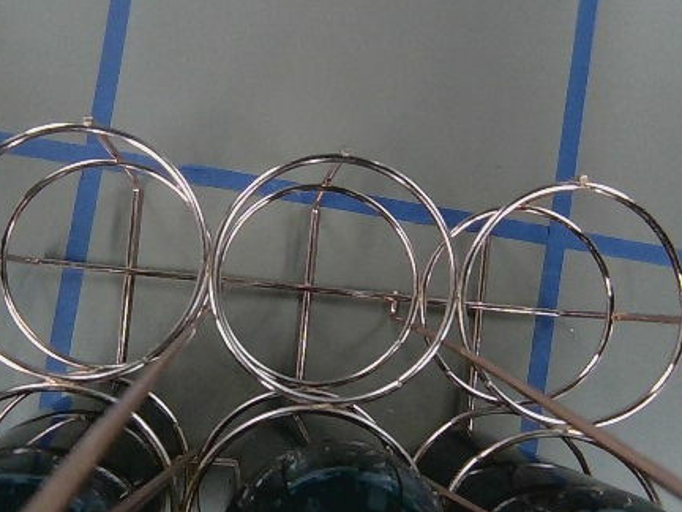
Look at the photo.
<question>How far away does the spot at pixel (213, 130) sit from the point where this was shot, in millimetres? Roughly is fine. Use a full sentence.</question>
<answer>From the lens, the spot at pixel (213, 130) is about 364 millimeters away.</answer>
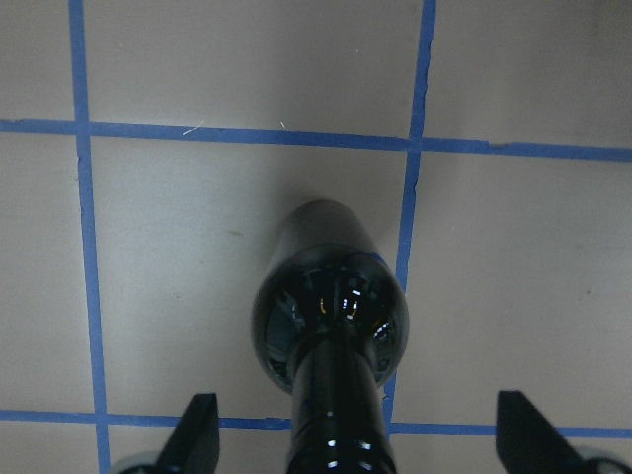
<question>How far away does the spot at pixel (160, 287) sit from the point where this was shot, in millimetres? Roughly is fine. Use a full sentence.</question>
<answer>From the lens, the spot at pixel (160, 287) is about 360 millimeters away.</answer>
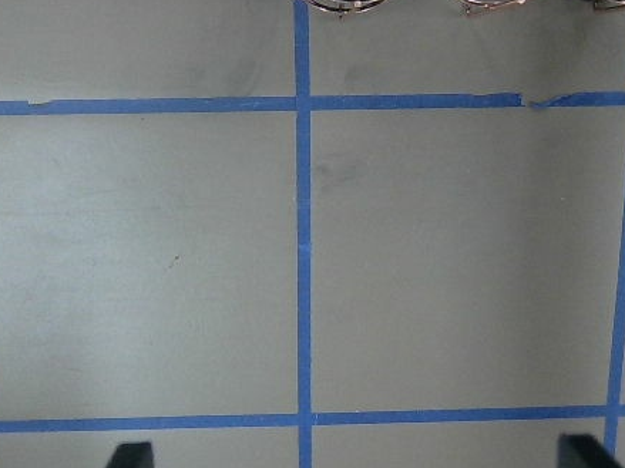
<question>How far away does the spot at pixel (39, 234) sit from the point where this was shot, in millimetres? Roughly is fine. Use a full sentence.</question>
<answer>From the lens, the spot at pixel (39, 234) is about 470 millimeters away.</answer>
